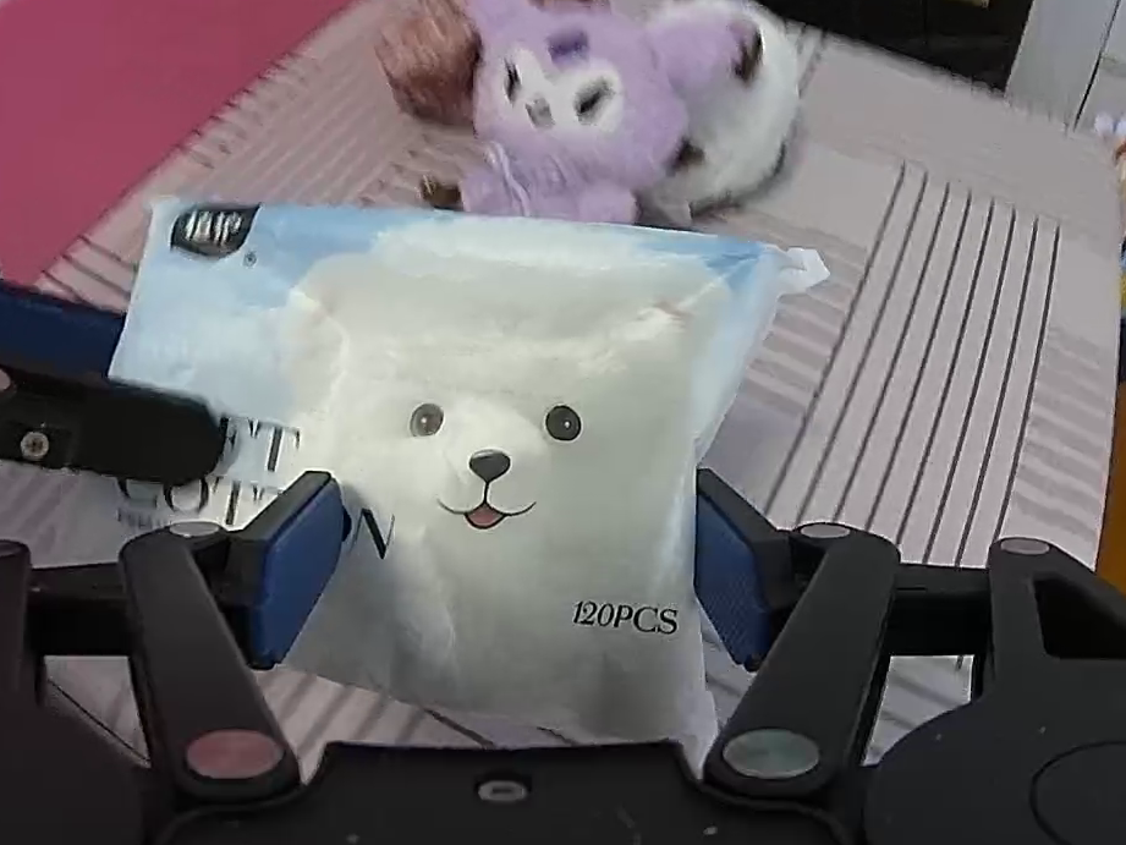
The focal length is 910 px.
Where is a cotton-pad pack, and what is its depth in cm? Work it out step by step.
Position in the image: (514, 443)
Endpoints: (414, 703), (487, 217)
Apparent size = √((487 - 414)² + (703 - 217)²) = 491 px
Physical size ≈ 8.5 cm
Distance = focal length · physical size / apparent size = 910 · 8.5 / 491 = 15.8 cm
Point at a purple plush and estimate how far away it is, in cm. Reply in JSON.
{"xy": [575, 100], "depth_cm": 27.7}
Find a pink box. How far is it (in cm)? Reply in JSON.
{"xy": [86, 27], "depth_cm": 30.2}
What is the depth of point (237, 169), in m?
0.363
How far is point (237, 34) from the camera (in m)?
0.381
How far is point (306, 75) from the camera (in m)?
0.405
